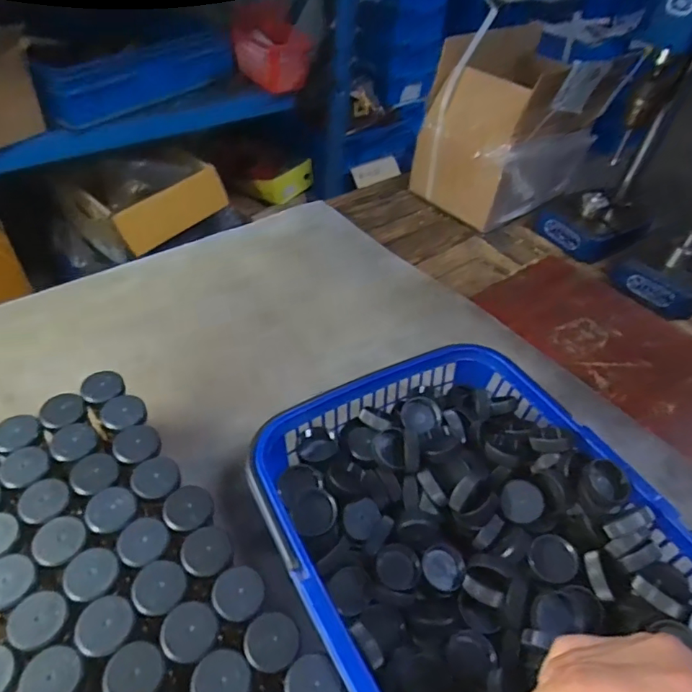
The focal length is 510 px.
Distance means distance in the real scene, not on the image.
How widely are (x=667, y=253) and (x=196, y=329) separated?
64.2 cm

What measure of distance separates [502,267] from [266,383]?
408 millimetres

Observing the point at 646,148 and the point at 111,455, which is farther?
the point at 646,148

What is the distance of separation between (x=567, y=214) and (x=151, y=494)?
2.323 feet

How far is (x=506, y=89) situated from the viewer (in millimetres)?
699

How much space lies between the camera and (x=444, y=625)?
36.6 centimetres

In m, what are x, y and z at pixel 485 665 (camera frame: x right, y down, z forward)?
(0.096, 0.219, 0.346)

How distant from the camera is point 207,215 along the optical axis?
1.299 meters

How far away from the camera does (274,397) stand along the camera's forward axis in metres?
0.535

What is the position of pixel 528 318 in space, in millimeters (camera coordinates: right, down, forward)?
(234, -35, 648)

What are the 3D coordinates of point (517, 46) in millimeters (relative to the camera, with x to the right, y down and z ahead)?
(297, -518, 874)

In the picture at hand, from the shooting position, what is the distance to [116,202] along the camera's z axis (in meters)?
1.195

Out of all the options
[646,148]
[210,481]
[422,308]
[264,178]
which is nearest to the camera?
[210,481]

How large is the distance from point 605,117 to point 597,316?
45.4 cm

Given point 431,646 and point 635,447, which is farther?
point 635,447

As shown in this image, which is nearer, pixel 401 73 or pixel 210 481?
pixel 210 481

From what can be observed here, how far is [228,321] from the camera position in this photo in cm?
60.0

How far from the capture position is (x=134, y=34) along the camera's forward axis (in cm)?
99.7

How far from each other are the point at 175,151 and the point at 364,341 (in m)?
0.892

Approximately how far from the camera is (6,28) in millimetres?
844

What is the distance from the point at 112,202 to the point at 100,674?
1113mm

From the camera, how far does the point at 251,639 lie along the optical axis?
0.312 metres

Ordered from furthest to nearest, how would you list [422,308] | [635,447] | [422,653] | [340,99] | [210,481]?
[340,99] > [422,308] > [635,447] > [210,481] > [422,653]
